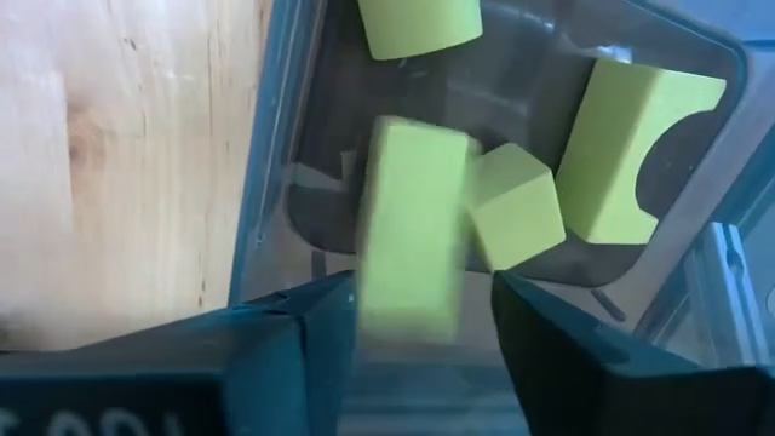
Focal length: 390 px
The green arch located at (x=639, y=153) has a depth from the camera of 12.5 centimeters.
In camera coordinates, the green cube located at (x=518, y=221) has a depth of 13.0 centimeters.
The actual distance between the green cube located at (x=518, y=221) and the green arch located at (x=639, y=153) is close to 4.4 centimeters.
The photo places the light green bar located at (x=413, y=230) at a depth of 11.5 centimeters.
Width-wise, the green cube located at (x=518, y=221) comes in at 3.0 centimeters.
